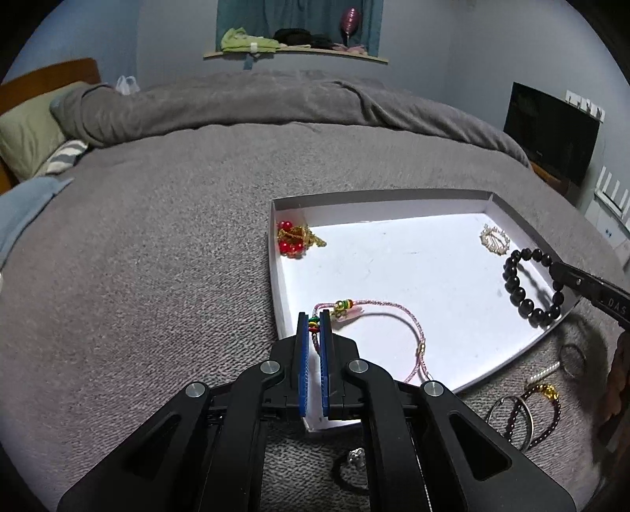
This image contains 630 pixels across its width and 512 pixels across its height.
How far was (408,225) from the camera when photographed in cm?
24.6

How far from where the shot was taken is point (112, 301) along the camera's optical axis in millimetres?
153

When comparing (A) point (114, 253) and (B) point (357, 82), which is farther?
(B) point (357, 82)

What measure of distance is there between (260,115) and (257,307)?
0.572m

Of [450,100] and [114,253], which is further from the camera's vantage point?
[450,100]

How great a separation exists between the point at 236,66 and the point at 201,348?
7.255ft

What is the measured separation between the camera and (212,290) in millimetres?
173

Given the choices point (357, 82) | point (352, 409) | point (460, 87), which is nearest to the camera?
point (352, 409)

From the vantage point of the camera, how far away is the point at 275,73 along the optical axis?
870 millimetres

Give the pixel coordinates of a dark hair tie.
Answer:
(350,469)

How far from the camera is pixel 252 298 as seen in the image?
0.172 meters

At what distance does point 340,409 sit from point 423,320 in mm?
123

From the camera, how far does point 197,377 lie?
12.4 centimetres

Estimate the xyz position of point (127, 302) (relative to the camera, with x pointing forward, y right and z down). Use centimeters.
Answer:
(15.5, -15.6, 3.5)

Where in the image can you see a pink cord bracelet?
[409, 314]

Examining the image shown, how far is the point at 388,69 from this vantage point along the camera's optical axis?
166.5 cm

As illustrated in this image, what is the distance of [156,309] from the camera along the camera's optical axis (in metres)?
0.155

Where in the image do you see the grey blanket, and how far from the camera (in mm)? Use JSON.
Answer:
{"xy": [158, 256], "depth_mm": 196}

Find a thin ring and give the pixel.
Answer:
[572, 357]

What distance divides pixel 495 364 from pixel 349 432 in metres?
0.118

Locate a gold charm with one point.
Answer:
[550,392]

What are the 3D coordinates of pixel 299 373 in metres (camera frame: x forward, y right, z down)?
(0.076, -0.005, 0.039)

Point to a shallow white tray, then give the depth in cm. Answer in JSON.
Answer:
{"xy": [393, 202], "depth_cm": 24.1}
